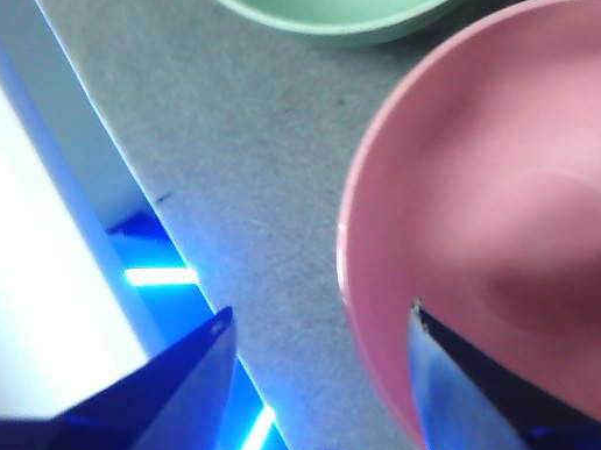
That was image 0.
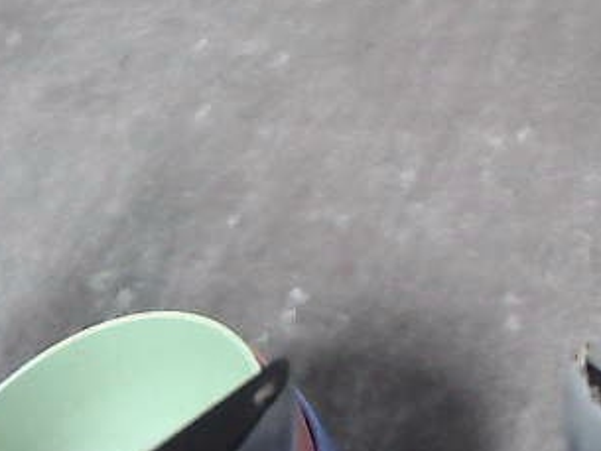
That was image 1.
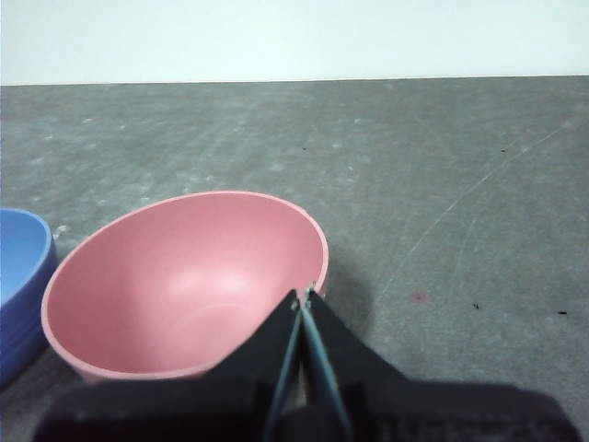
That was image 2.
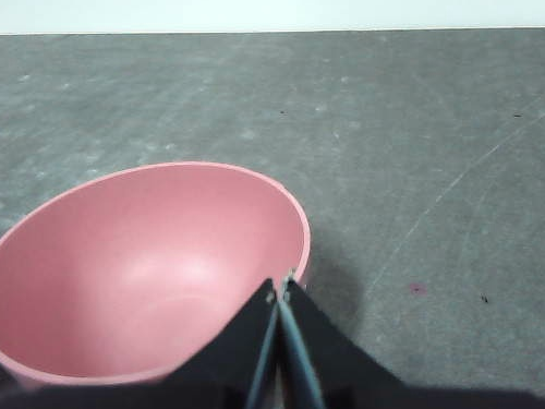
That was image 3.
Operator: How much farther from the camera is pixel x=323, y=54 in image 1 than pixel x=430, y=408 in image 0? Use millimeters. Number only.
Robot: 515
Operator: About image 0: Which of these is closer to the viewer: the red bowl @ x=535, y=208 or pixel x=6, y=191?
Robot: red bowl @ x=535, y=208
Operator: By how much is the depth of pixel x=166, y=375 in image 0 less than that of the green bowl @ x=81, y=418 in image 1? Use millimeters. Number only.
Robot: 305
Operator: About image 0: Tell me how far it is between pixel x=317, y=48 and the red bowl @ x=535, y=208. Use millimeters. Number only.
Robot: 123
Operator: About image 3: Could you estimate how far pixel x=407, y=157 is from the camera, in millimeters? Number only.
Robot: 414
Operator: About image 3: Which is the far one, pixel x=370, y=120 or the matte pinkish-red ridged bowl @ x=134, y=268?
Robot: pixel x=370, y=120
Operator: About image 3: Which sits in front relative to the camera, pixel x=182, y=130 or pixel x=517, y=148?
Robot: pixel x=517, y=148
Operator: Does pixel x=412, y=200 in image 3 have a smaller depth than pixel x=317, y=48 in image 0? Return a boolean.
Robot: False
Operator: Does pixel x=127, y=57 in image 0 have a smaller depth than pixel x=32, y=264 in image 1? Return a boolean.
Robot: True
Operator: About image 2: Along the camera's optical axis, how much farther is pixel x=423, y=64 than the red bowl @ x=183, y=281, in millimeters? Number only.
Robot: 411
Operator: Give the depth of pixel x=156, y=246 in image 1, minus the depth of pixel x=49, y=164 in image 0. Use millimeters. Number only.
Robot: 280
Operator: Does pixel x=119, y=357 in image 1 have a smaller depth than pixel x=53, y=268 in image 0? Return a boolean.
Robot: False
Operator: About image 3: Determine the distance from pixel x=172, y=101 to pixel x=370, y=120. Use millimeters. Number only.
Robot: 224
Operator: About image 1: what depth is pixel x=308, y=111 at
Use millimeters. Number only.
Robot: 569
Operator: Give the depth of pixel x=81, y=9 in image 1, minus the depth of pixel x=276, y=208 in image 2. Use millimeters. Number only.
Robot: 534
